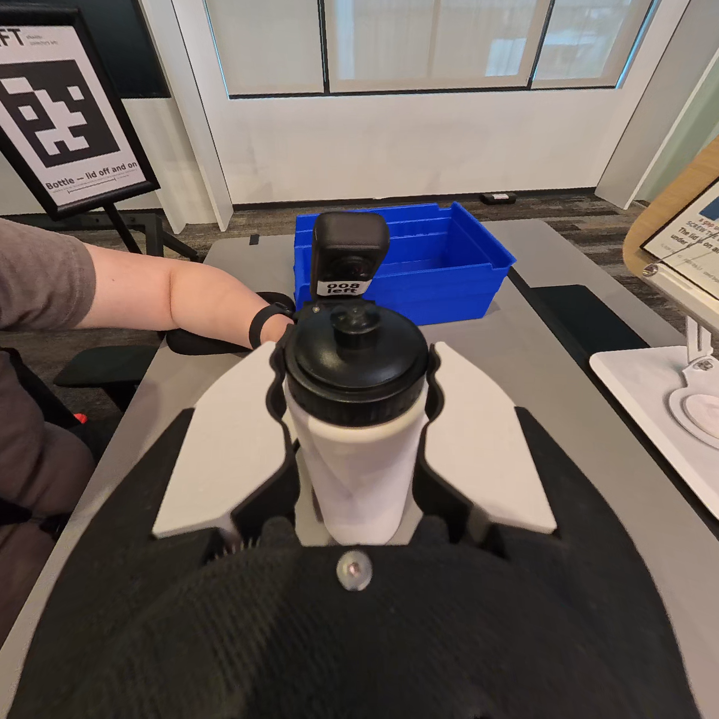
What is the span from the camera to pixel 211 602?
0.046 m

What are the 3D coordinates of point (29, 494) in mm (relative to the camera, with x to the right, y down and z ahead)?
(-360, 148, 329)

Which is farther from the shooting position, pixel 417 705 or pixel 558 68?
pixel 558 68

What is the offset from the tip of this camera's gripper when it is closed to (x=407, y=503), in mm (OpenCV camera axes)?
(47, 143, 142)

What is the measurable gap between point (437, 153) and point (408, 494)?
117.39 inches

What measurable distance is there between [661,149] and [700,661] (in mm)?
3438

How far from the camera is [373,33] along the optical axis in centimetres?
204.6

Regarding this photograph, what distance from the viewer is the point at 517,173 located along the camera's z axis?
2710 mm

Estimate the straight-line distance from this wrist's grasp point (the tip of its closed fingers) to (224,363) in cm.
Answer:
32.8

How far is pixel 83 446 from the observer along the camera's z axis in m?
0.434

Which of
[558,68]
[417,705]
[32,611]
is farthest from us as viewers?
[558,68]

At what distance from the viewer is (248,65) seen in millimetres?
2075

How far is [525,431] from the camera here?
0.082 meters

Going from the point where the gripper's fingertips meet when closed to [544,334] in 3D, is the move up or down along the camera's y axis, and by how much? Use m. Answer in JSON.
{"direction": "up", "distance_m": 0.031}

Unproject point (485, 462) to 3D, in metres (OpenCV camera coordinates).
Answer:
(0.031, 0.025, 0.073)

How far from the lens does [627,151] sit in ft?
8.336

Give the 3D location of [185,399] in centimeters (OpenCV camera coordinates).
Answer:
(-21.7, 5.0, 37.7)

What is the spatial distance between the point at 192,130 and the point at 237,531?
2.699m

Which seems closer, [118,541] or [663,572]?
[118,541]

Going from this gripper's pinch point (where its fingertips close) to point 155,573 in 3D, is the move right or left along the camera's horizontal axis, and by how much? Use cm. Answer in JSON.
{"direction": "left", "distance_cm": 3.4}

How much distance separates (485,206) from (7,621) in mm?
3273

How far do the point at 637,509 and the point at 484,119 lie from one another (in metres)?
3.048

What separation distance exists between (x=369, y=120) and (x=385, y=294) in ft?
8.589

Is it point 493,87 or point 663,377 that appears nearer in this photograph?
point 663,377

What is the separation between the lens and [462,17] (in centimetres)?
204.6

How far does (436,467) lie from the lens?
0.072 metres

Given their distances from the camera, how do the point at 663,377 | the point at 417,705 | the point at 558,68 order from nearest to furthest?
the point at 417,705 → the point at 663,377 → the point at 558,68
